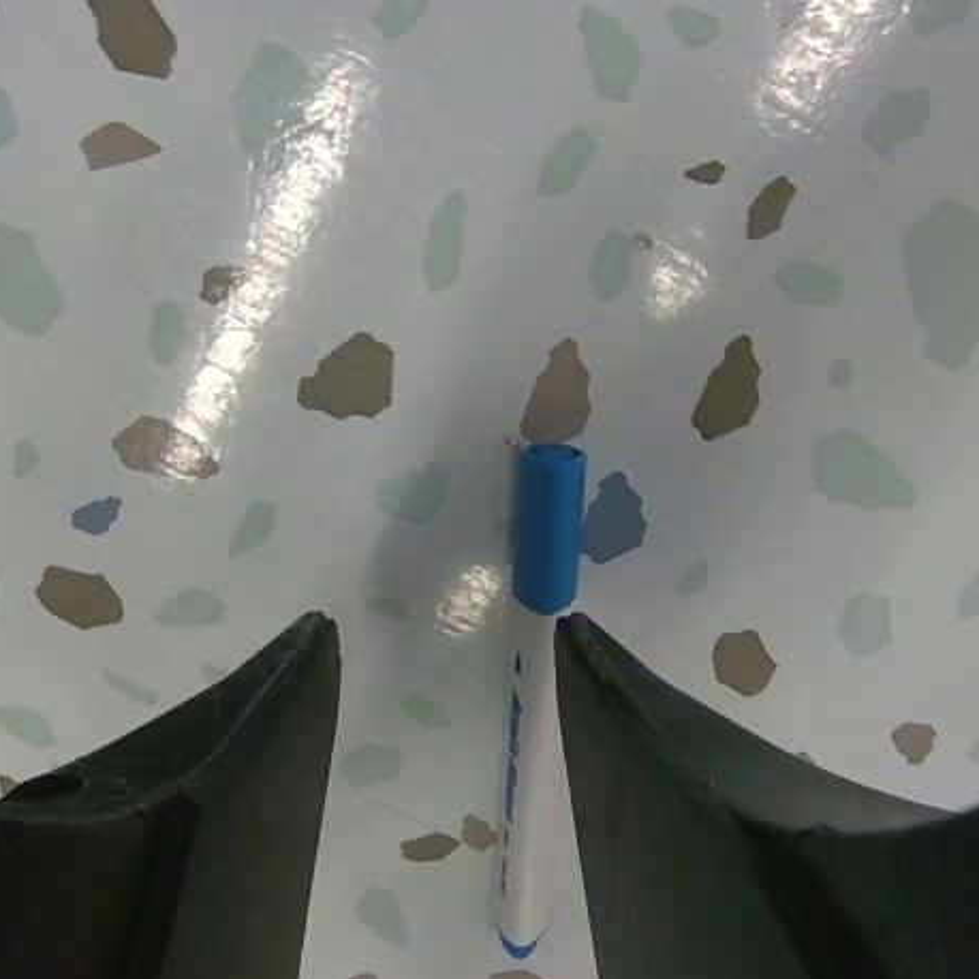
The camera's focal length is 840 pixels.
Q1. Are the gripper fingertips closer than 20 millimeters to the blue-capped marker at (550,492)?
A1. no

